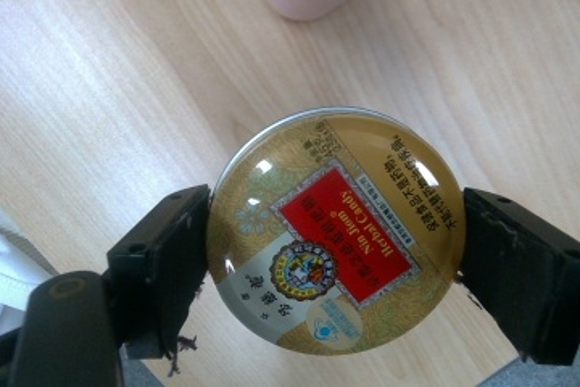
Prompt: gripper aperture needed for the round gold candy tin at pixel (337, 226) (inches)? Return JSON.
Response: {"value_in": 2.6}

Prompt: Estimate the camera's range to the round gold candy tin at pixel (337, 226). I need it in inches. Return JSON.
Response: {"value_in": 3.4}

